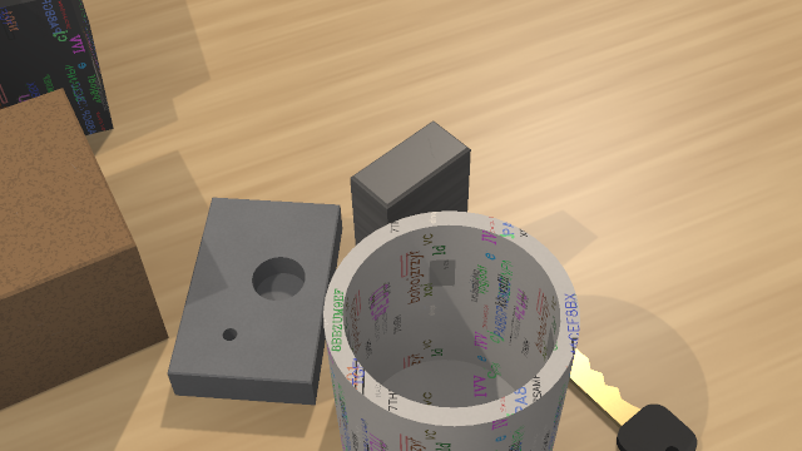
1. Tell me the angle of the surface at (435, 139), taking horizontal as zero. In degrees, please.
0
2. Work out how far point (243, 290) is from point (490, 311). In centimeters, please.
7.9
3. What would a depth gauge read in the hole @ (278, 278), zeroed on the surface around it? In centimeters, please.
0.9
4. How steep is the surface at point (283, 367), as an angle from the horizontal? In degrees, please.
0
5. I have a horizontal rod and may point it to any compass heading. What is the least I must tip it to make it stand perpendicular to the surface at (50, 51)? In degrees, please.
0
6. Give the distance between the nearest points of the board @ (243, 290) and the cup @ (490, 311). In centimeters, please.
1.0
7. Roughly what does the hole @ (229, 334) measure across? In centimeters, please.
0.4
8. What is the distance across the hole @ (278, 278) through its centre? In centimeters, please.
1.7
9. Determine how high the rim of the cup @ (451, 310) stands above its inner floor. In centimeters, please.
6.6
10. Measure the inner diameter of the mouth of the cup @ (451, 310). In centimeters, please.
5.2
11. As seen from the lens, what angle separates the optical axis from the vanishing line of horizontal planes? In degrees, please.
52
